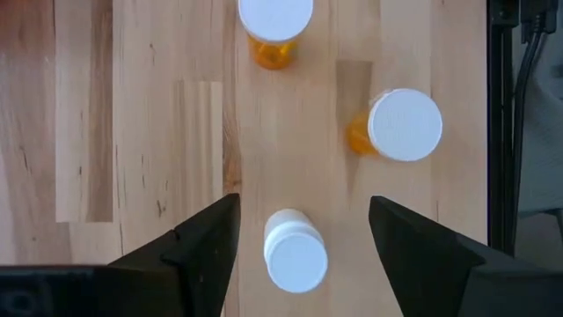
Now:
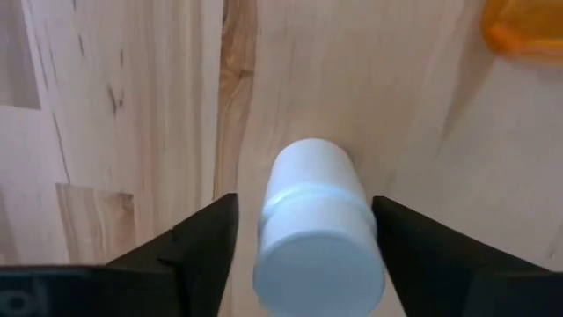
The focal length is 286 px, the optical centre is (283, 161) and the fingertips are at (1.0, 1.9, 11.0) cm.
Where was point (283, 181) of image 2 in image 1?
[270, 228]
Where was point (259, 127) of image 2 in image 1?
[248, 210]
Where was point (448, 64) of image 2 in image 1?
[339, 163]
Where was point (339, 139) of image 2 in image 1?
[297, 208]
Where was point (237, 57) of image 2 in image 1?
[231, 174]
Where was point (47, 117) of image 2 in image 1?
[116, 225]
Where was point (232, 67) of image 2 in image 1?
[229, 180]
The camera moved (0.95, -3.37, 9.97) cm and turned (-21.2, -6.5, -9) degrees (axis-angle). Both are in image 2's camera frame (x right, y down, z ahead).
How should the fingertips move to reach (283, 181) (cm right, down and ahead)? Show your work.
In image 1: (270, 228)
Lens distortion: small
With the camera's turn undone = (270, 228) rotated by (21.2, 6.5, 9) degrees = (301, 121)
Shift in y = 121 - 181 = -60 px
Pixels from centre = 121 - 161 = -40 px
Depth = (focal length × move down - pixels from centre × move ahead) / shift = (286 × (-3.37) - (-40) × 9.97) / (-60) = (-963.82 - (-398.8)) / (-60) = -565.02 / (-60) = 9.4 cm
Right of the camera = (x - centre x) × depth / focal length = (283 - 283) × 9.4 / 286 = 0.0 cm
Down from the camera = (y - centre y) × depth / focal length = (181 - 161) × 9.4 / 286 = 0.7 cm
From the fingertips = (right, down, depth) - fingertips = (0.0, 0.7, 9.4) - (1.0, 1.9, 11.0) = (-1.0, -1.2, -1.6) cm
Is that point where the fingertips would close? maybe
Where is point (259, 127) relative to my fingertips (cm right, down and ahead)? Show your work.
In image 1: (248, 210)
Lens distortion: small
With the camera's turn undone = (248, 210) rotated by (21.2, 6.5, 9) degrees = (282, 100)
Shift in y = 100 - 127 = -27 px
Pixels from centre = 100 - 161 = -61 px
Depth = (focal length × move down - pixels from centre × move ahead) / shift = (286 × (-3.37) - (-61) × 9.97) / (-27) = (-963.82 - (-608.17)) / (-27) = -355.65 / (-27) = 13.2 cm
Right of the camera = (x - centre x) × depth / focal length = (259 - 283) × 13.2 / 286 = -1.1 cm
Down from the camera = (y - centre y) × depth / focal length = (127 - 161) × 13.2 / 286 = -1.6 cm
From the fingertips = (right, down, depth) - fingertips = (-1.1, -1.6, 13.2) - (1.0, 1.9, 11.0) = (-2.1, -3.5, 2.2) cm
Is that point where the fingertips would close? no
